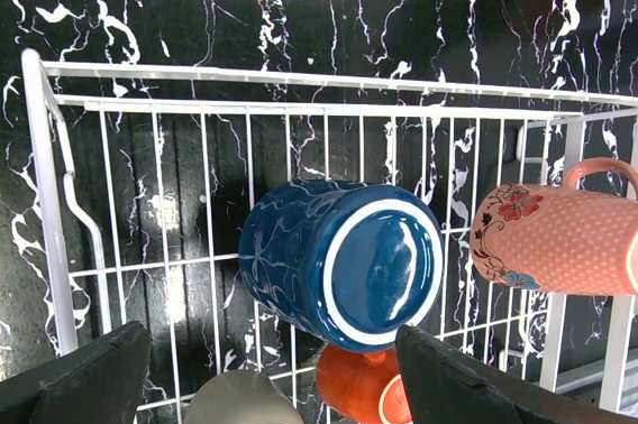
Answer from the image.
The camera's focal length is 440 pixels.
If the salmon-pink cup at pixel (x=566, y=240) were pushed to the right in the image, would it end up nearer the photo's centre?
no

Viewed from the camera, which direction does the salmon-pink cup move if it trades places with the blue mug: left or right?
left

